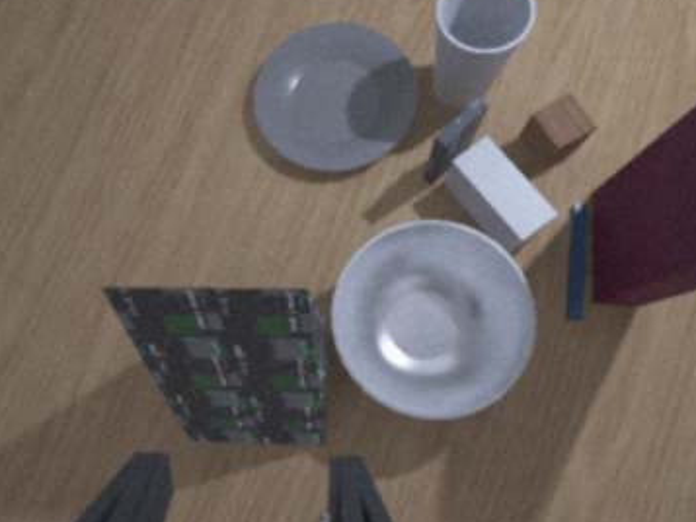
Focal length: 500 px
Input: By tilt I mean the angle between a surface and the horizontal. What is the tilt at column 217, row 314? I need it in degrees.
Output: 60 deg
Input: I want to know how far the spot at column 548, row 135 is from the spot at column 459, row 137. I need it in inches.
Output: 3 inches
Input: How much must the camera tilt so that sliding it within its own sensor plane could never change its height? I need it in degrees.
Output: 14 deg
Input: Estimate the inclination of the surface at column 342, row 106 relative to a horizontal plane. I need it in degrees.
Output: 0 deg
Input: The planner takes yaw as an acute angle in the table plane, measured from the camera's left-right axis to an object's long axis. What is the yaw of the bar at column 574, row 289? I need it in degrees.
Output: 82 deg
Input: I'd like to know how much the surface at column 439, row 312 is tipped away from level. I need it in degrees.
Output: 0 deg
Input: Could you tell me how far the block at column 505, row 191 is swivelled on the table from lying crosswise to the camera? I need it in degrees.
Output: 53 deg
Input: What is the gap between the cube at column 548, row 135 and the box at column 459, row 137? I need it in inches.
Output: 2 inches
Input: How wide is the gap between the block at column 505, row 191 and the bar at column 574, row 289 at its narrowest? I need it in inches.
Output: 1 inch
